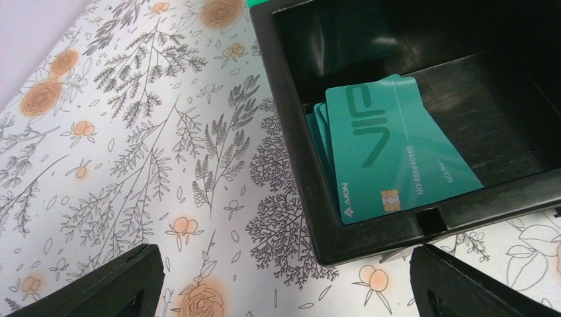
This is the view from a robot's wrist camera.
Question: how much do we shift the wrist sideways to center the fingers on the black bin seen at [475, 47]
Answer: For the black bin seen at [475, 47]: 12.3 cm right.

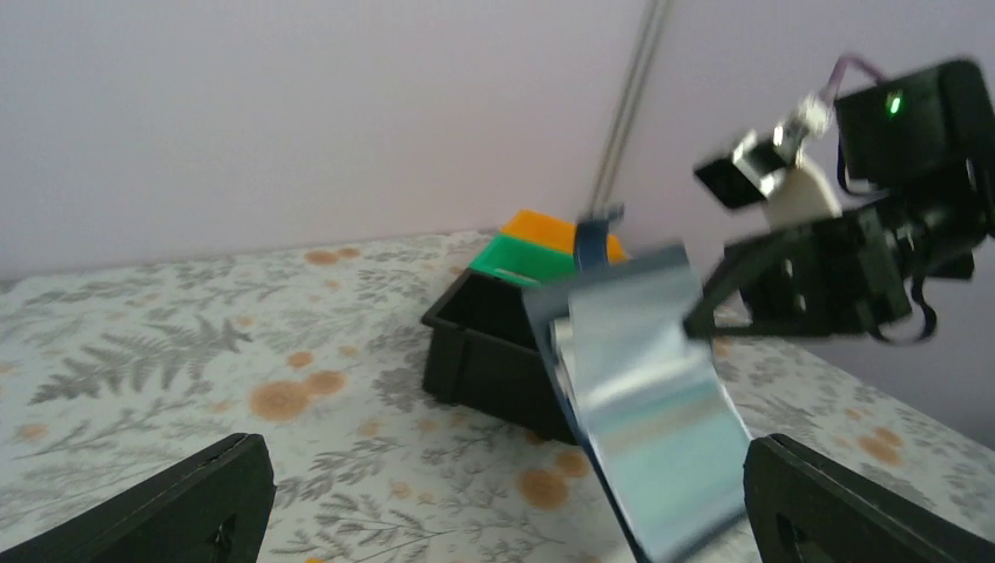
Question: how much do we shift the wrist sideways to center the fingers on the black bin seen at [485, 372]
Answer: For the black bin seen at [485, 372]: 1.8 cm left.

